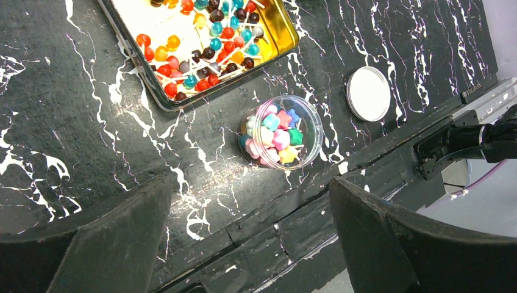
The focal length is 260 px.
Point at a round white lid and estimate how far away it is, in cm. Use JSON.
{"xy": [369, 94], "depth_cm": 41.2}
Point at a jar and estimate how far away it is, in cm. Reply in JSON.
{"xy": [266, 152], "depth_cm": 28.9}
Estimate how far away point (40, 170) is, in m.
0.244
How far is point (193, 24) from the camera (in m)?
0.299
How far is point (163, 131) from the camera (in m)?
0.290
